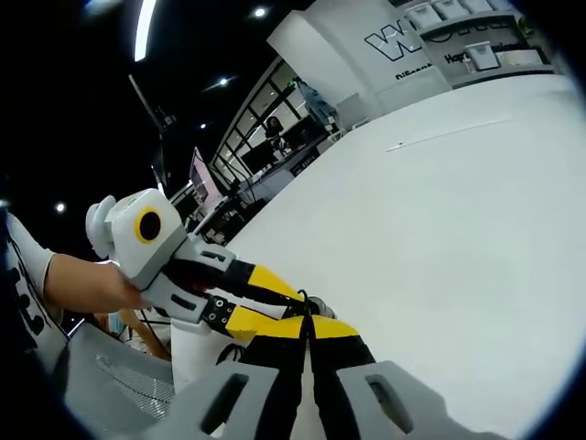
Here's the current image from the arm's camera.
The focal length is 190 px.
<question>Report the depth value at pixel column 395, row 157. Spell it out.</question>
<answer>thirty-two centimetres</answer>
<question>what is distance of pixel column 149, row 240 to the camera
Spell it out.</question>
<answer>twelve centimetres</answer>
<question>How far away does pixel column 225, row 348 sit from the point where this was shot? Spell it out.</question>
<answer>eighteen centimetres</answer>
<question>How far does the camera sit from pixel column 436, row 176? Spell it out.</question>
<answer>nineteen centimetres</answer>
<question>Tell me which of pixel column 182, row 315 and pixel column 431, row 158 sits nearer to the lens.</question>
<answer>pixel column 182, row 315</answer>
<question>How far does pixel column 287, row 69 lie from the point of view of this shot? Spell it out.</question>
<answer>two hundred seventy-three centimetres</answer>
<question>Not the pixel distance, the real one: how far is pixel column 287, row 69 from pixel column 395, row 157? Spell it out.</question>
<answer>three hundred seventy centimetres</answer>
